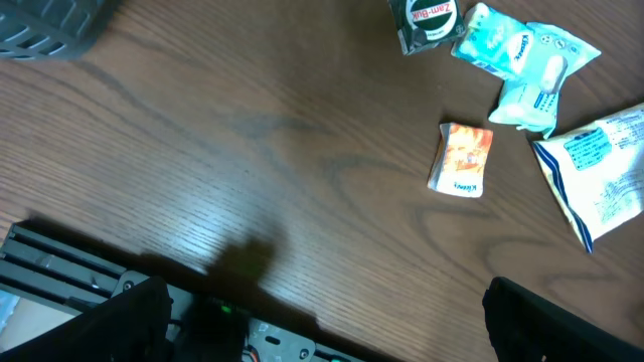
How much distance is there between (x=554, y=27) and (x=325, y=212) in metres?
0.324

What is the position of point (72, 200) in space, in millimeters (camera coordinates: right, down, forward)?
(-244, 18, 314)

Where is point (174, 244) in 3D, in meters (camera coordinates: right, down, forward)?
(-0.152, 0.064, 0.331)

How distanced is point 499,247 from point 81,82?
478mm

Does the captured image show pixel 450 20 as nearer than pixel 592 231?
Yes

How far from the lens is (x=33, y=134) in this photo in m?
0.304

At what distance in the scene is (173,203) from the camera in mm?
328

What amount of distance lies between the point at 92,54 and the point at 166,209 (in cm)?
16.2

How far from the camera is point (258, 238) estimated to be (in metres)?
0.343

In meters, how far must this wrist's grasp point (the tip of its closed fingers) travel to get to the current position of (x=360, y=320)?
0.300

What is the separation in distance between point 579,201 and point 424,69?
240mm

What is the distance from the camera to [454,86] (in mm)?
363

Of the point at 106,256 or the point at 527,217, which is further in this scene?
the point at 527,217

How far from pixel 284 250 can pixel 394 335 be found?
0.163 meters

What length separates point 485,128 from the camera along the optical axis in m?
0.372

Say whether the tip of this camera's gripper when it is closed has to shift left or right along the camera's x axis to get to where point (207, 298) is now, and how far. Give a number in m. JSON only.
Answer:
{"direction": "left", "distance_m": 0.112}

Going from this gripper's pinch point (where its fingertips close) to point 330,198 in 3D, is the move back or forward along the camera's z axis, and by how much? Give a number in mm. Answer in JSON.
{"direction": "forward", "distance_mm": 256}

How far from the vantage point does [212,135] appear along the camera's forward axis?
1.077ft

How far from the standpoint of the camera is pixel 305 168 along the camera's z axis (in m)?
0.344

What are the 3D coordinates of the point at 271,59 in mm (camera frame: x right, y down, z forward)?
(-54, -124, 332)

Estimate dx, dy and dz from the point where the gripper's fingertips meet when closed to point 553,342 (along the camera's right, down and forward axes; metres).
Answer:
(0.049, 0.000, -0.028)

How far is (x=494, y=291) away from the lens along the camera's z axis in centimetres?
9.1

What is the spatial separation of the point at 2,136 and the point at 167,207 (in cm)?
15.9

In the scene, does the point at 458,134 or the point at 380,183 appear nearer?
the point at 458,134

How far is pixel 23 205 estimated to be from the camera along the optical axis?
1.010 ft
